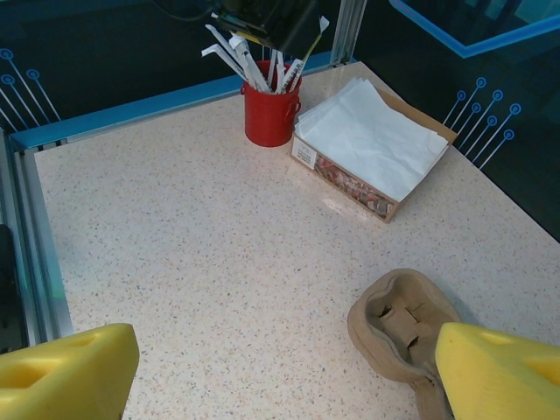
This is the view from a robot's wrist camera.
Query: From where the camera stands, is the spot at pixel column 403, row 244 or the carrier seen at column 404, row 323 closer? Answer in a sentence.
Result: Comparing the spot at pixel column 403, row 244 and the carrier seen at column 404, row 323, the smaller distance from the camera belongs to the carrier seen at column 404, row 323.
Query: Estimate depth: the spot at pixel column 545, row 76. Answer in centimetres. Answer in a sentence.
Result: The distance from the camera to the spot at pixel column 545, row 76 is 49.1 centimetres.
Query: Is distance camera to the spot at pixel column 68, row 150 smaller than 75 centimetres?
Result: Yep.
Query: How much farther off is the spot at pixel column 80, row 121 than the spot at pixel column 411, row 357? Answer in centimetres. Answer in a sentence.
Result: Subtracting the depth of the spot at pixel column 411, row 357 from that of the spot at pixel column 80, row 121 gives 26.9 centimetres.
